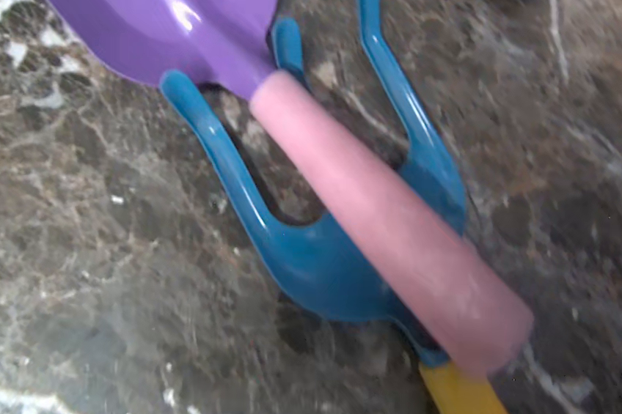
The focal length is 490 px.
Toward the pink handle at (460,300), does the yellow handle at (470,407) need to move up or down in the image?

up

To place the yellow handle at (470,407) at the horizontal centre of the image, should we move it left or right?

left

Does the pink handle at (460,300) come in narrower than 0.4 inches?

No

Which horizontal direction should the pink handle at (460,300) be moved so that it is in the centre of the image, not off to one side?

left

